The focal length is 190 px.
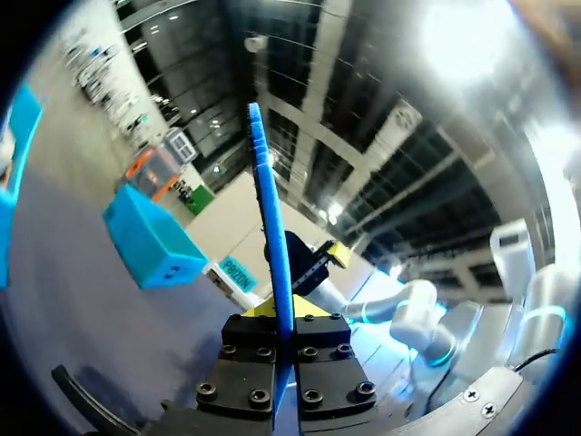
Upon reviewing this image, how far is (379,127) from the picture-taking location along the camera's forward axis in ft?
12.571

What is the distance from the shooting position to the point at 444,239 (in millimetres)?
4219

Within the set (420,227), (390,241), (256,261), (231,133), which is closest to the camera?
(256,261)

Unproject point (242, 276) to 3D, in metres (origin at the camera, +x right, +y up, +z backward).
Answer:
(-0.455, -0.533, -1.806)

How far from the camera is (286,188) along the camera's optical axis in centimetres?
791.8

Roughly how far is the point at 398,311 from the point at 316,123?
5.335 m

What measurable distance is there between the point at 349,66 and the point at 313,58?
863 mm

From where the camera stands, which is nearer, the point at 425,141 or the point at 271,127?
the point at 425,141

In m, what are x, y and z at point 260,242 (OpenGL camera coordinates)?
(-0.387, -0.261, -2.542)

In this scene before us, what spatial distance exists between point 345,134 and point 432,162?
240.2 centimetres

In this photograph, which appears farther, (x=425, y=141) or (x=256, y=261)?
(x=425, y=141)

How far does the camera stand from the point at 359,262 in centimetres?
222.8

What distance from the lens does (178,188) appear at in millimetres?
6118

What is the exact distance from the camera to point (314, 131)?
16.525 ft

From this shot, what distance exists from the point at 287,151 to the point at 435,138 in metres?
5.036

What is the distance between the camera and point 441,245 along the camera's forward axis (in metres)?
4.407

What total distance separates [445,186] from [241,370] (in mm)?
5020

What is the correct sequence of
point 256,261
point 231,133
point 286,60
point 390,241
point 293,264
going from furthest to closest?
point 231,133
point 390,241
point 286,60
point 256,261
point 293,264

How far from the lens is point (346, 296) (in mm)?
2096

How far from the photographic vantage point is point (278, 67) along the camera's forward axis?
13.650 ft

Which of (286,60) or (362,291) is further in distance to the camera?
(286,60)

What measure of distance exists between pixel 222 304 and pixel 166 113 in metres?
6.352

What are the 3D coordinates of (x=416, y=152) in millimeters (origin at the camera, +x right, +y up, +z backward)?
(2957, 1636, -3529)
